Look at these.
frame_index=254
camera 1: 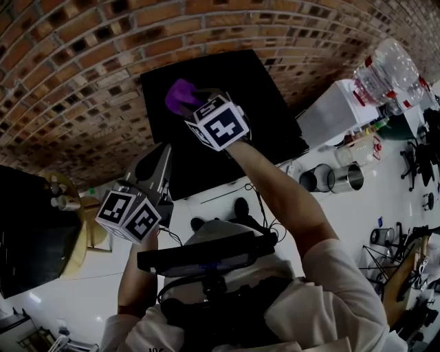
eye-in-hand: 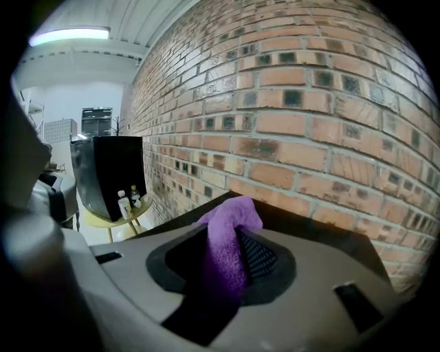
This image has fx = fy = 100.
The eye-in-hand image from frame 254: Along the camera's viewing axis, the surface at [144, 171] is 95 cm out.
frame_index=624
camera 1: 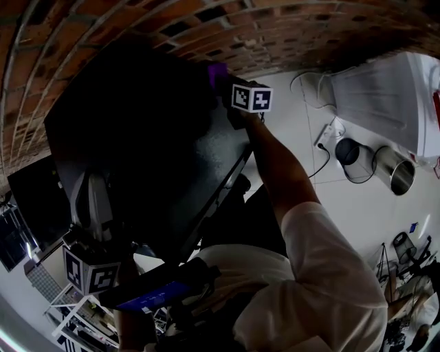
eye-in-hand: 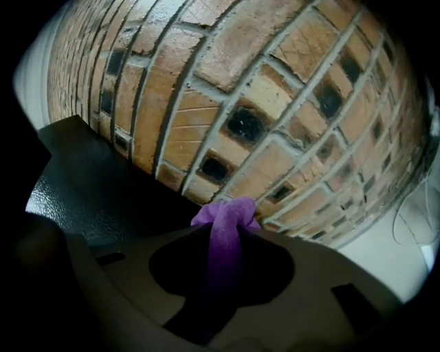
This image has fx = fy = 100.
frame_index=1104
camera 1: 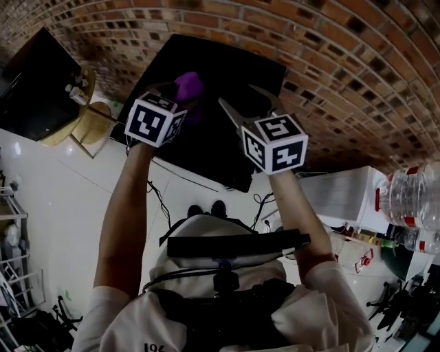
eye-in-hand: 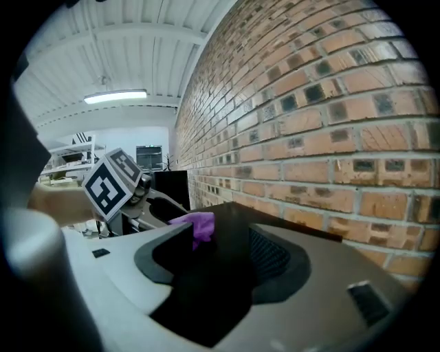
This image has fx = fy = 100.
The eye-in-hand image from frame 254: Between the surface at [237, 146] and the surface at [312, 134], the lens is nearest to the surface at [312, 134].
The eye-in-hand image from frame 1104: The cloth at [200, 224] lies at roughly 18 cm from the camera.
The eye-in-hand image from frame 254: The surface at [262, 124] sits 23 cm from the camera.
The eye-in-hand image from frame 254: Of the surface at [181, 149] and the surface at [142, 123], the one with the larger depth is the surface at [142, 123].
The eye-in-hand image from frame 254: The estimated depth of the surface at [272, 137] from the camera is 22 cm.
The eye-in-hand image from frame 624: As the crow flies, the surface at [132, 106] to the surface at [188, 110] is 10 cm.
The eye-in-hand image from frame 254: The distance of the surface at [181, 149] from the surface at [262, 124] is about 35 cm.
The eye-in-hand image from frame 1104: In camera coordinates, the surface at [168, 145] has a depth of 321 cm.
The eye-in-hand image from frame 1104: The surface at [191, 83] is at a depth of 102 cm.
